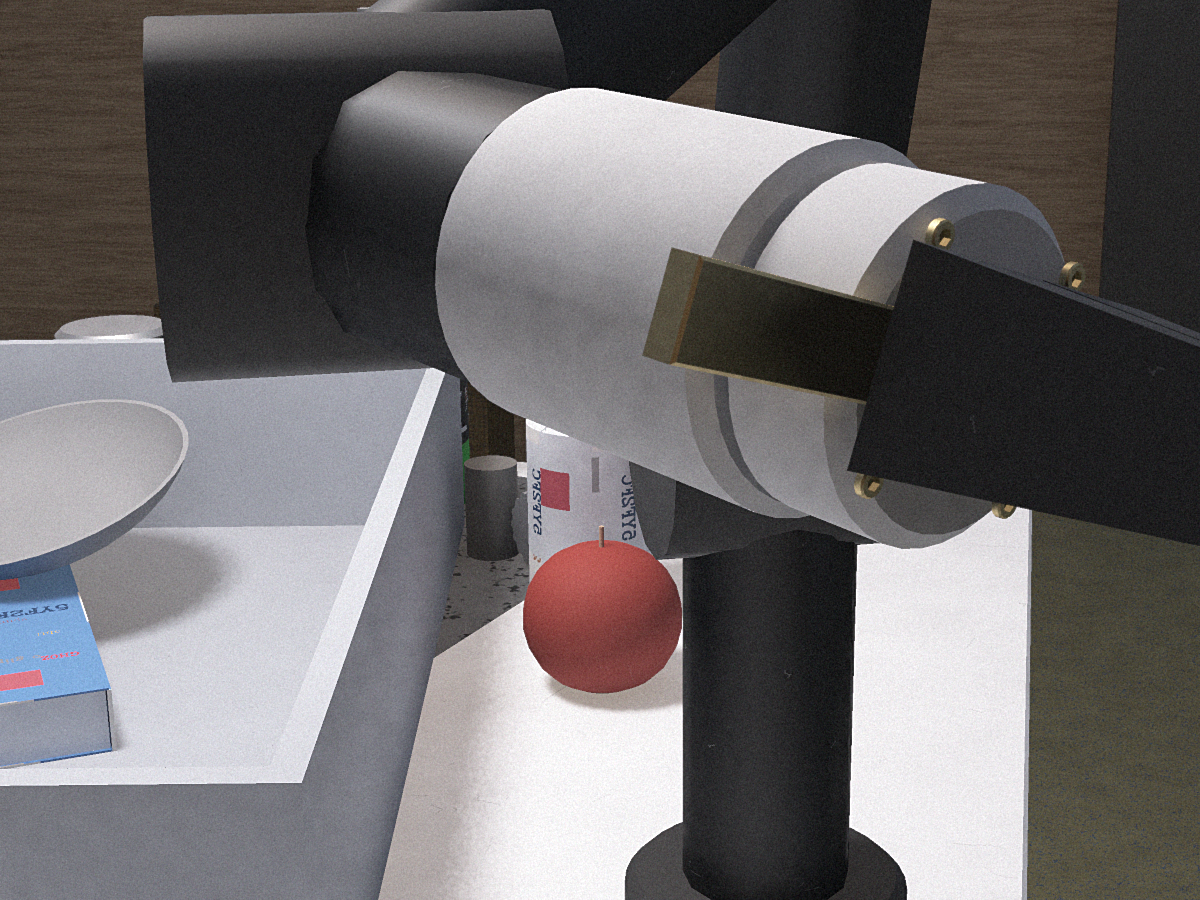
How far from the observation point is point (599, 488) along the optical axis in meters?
0.938

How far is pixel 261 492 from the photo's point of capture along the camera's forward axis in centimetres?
112.5

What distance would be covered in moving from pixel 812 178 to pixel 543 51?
0.109 meters

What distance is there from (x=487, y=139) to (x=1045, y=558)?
3.095m

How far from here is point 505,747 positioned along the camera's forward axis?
0.831 meters

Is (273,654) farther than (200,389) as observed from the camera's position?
No

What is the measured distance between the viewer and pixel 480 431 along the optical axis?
2.522 m

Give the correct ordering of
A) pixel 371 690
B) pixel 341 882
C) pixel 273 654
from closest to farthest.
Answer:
pixel 341 882 → pixel 371 690 → pixel 273 654

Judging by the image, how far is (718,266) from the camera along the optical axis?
0.731 feet

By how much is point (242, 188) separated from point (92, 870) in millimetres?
270

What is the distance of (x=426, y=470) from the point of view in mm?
906

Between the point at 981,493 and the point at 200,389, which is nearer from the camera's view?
the point at 981,493

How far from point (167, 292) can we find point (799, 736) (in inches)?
12.55

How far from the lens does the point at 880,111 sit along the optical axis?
1.686 feet

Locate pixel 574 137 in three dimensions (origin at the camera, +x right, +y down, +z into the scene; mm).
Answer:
(-4, -52, 306)

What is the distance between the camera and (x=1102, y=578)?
3189mm

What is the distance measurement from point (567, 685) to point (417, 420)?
154 mm

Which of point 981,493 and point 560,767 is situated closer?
point 981,493

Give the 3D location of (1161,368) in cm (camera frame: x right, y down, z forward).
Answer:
(6.9, -1.0, 22.5)

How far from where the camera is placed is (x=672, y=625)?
34.22 inches

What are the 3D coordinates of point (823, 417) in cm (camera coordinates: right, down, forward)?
(3.1, -0.5, 25.7)

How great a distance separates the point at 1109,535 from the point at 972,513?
3257 millimetres

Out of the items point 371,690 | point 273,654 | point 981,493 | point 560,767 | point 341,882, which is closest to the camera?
point 981,493
